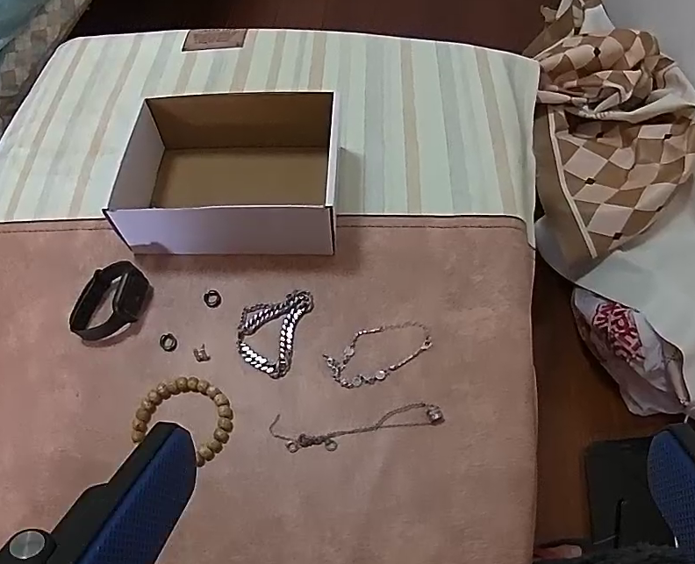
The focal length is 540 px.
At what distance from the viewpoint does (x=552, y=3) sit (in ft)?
4.340

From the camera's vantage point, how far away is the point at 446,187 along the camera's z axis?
1.559 ft

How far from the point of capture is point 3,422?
38.2 centimetres

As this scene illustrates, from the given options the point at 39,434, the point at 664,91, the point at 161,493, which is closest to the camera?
the point at 161,493

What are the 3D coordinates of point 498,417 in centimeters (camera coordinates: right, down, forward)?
(11.1, 10.2, 38.2)

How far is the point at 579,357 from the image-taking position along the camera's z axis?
2.794ft

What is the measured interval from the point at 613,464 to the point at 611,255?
1.112ft

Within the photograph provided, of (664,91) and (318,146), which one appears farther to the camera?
(664,91)

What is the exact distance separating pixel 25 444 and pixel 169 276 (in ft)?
0.628

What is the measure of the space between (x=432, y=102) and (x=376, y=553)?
1.371ft

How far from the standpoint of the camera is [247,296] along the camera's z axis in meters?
0.431

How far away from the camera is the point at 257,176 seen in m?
0.481

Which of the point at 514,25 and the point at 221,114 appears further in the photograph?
the point at 514,25

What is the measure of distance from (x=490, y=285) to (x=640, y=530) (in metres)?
0.577

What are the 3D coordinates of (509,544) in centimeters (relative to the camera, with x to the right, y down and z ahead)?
(11.0, 18.8, 34.0)

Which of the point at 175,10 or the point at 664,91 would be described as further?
the point at 175,10

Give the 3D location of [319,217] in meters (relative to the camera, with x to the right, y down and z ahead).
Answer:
(-0.020, -0.046, 0.394)

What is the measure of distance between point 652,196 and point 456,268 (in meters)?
0.488

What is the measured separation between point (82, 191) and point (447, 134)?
1.195 ft

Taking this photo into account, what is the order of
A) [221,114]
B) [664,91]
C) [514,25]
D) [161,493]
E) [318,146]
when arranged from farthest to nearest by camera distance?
[514,25], [664,91], [318,146], [221,114], [161,493]

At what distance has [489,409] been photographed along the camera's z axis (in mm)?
386

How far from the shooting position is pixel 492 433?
377 millimetres

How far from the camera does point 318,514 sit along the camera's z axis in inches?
13.95
